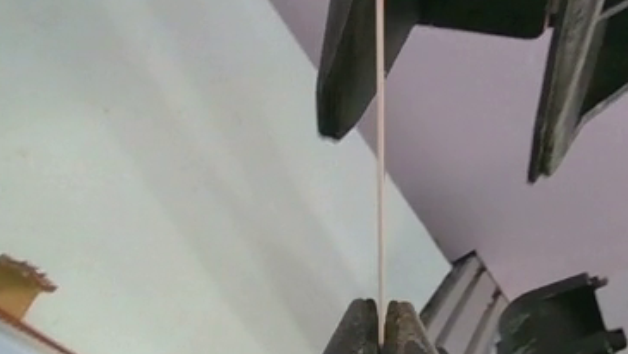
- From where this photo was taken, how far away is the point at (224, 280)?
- 418mm
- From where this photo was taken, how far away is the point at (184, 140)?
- 467mm
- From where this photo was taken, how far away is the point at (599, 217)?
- 698mm
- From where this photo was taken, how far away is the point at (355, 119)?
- 166mm
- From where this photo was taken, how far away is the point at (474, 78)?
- 716mm
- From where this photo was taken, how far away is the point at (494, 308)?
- 708mm
